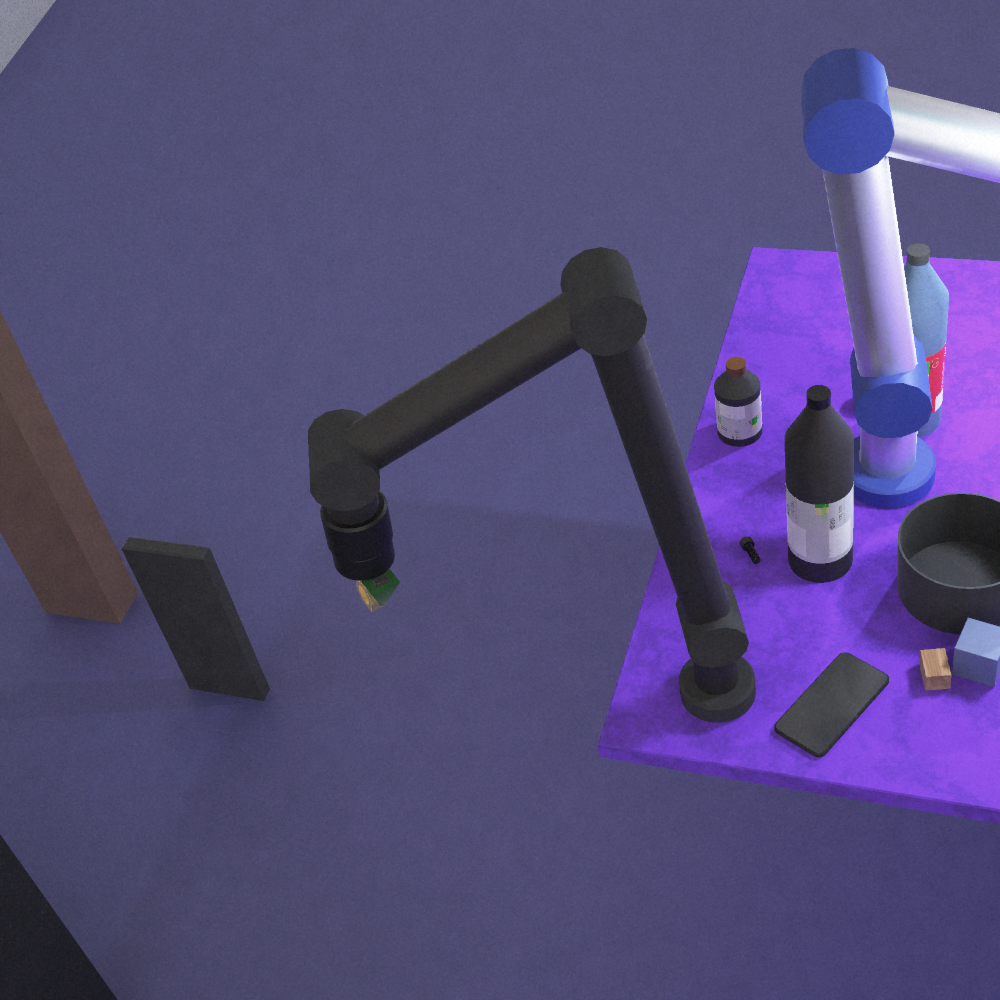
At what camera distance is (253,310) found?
4.281 metres

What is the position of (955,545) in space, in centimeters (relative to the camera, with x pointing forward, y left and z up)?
(210.8, -62.6, -6.2)

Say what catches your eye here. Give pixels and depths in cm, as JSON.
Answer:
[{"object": "phone", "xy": [831, 704], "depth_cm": 195.2}]

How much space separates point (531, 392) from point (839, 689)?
6.537 feet

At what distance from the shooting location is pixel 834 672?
1.986 meters

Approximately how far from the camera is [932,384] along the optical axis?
2201 mm

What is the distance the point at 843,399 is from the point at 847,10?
2.982 meters

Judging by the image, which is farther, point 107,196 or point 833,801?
point 107,196

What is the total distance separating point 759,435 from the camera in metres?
2.315

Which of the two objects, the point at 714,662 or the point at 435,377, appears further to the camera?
the point at 714,662

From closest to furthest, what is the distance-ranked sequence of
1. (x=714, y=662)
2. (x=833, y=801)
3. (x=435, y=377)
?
1. (x=435, y=377)
2. (x=714, y=662)
3. (x=833, y=801)

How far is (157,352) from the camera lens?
4.215m

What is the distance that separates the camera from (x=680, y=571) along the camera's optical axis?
5.868 feet

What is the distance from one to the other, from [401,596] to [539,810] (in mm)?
665

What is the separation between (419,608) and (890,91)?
6.202 feet

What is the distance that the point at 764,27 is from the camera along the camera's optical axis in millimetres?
4915

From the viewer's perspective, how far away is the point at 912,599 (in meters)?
2.018

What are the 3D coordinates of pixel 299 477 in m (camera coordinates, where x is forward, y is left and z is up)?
(3.772, 0.493, 0.055)
